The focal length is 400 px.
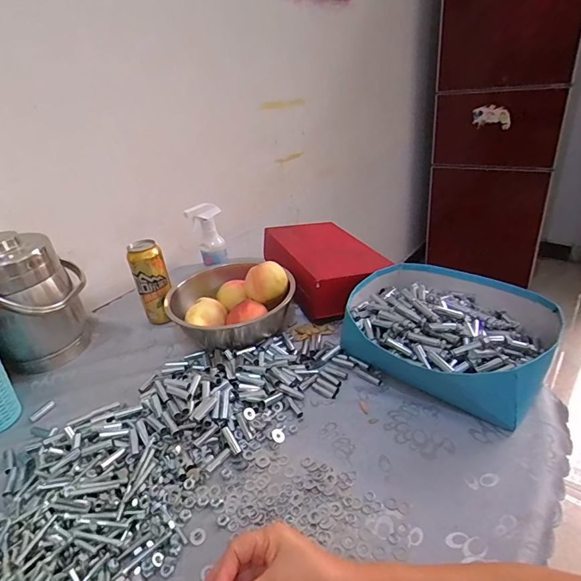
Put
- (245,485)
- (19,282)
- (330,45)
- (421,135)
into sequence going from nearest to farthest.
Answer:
1. (245,485)
2. (19,282)
3. (330,45)
4. (421,135)

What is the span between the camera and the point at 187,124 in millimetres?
1046

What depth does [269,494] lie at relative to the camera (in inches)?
18.71

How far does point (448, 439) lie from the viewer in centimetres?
51.4

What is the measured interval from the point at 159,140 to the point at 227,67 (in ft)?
1.022

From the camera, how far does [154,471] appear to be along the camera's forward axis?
19.40 inches

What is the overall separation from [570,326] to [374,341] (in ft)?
7.101

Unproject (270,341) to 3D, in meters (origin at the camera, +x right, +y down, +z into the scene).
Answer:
(-0.036, 0.089, 0.694)

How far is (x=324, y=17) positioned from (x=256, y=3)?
0.278 metres

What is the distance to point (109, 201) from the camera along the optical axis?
908 mm

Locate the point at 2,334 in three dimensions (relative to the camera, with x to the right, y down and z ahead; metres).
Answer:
(-0.498, 0.076, 0.684)

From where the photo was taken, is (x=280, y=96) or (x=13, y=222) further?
(x=280, y=96)

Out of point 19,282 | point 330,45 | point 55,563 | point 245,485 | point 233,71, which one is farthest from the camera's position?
point 330,45

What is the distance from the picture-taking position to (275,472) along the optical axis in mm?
503

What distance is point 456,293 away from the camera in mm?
716

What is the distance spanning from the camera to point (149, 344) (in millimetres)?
760

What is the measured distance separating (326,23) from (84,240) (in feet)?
3.451

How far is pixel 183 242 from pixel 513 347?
802 mm

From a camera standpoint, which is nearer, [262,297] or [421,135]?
[262,297]

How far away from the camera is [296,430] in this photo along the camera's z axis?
0.554 meters

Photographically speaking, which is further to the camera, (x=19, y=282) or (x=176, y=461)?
(x=19, y=282)

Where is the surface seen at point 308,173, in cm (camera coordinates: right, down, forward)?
(7.1, -47.0, 159.2)

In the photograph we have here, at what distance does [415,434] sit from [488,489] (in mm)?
103
